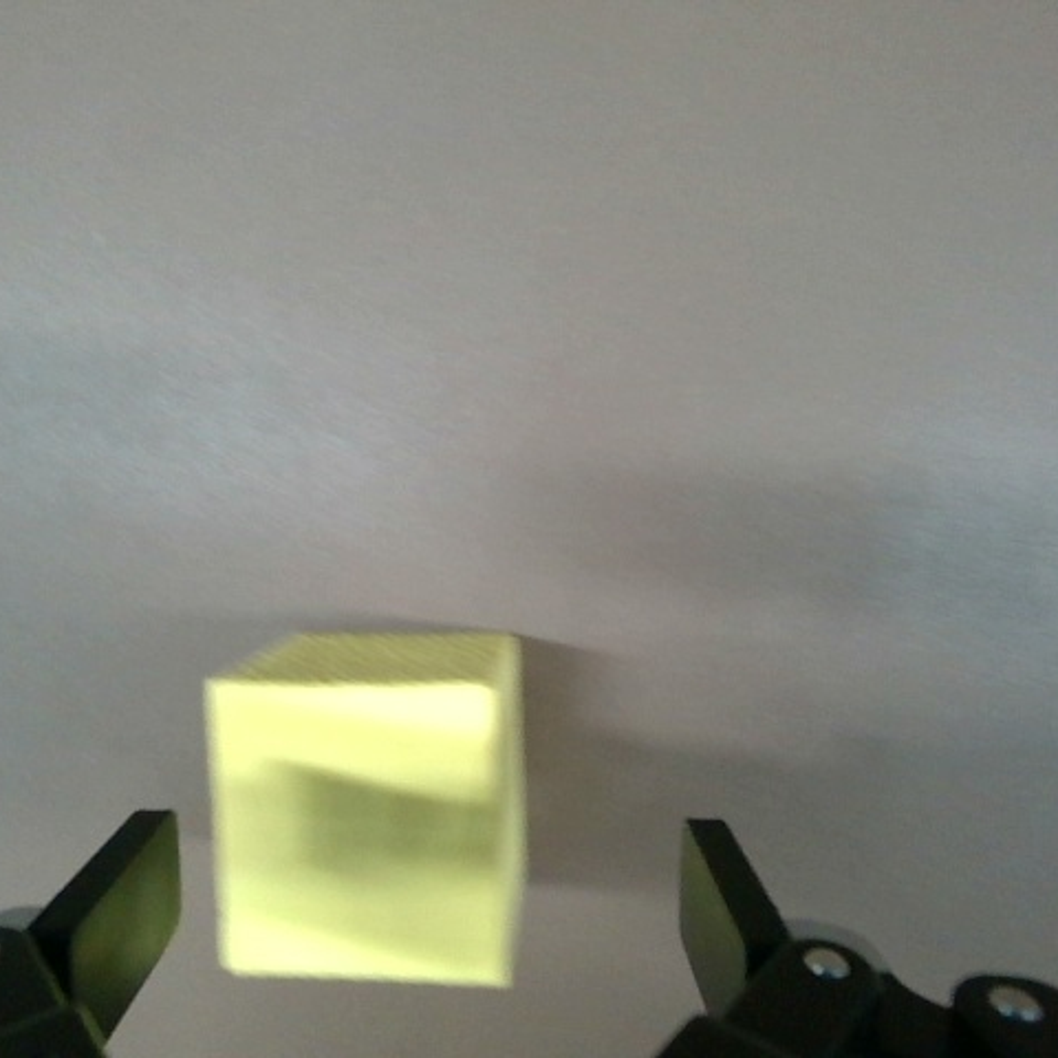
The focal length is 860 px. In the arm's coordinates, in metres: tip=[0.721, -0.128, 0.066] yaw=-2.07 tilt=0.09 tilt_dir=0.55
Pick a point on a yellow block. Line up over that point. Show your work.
Yellow block: at (371, 818)
Going straight down, the gripper lands at: (436, 846)
Gap right in the picture ≈ -0.013 m
Gap up in the picture ≈ 0.005 m
Picture right, in the arm's axes = (cos(yaw), sin(yaw)) = (cos(-2.07), sin(-2.07)) = (-0.479, -0.878)
Picture up, in the arm's axes = (-sin(yaw), cos(yaw)) = (0.878, -0.479)
Move = gap right · picture right + gap up · picture up = -0.013 · (-0.479, -0.878) + 0.005 · (0.878, -0.479) = (0.011, 0.009) m
Goal = tip + move = (0.721, -0.128) + (0.011, 0.009) = (0.732, -0.119) m
Distance to move = √(0.011² + 0.009²) = 0.014 m
Lined up before moving (within 0.02 m)? 0.014 < 0.02, so yes
